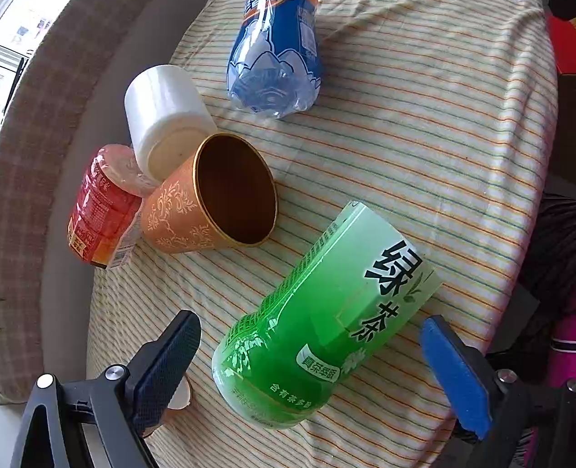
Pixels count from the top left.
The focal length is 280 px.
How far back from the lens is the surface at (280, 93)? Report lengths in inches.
That's 6.4 in.

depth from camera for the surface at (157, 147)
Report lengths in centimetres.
That's 17.9 cm.

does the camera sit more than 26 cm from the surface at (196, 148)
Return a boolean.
False

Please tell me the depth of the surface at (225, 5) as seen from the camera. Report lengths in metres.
I'd say 0.266 m.

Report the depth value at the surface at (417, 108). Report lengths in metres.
Maybe 0.155 m.

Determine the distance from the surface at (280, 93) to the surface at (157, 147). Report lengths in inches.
They're about 3.7 in apart.

